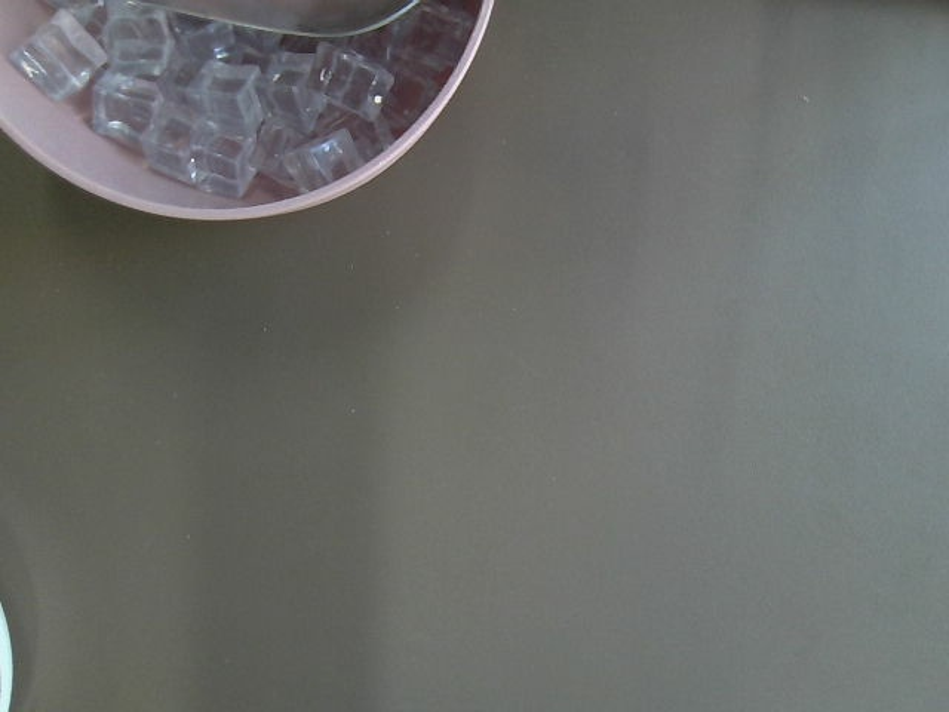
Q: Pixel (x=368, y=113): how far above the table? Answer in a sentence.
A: It's 4.8cm up.
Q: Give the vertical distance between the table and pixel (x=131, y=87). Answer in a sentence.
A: Its height is 4.6cm.
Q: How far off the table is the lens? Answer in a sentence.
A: The camera is at 33.5cm.
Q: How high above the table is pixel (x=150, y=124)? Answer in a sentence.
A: Its height is 4.5cm.
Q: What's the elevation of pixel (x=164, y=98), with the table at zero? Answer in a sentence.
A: It's 4.7cm up.
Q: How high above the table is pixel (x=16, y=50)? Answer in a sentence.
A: Its height is 5.4cm.
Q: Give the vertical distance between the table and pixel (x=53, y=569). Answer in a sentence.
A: Its height is 0.0cm.
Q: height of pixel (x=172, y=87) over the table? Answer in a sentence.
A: Its height is 4.8cm.
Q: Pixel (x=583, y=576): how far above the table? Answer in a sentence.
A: Its height is 0.0cm.
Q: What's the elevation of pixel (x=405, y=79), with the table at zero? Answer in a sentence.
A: Its height is 4.7cm.
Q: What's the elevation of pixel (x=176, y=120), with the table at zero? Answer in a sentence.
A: It's 4.6cm up.
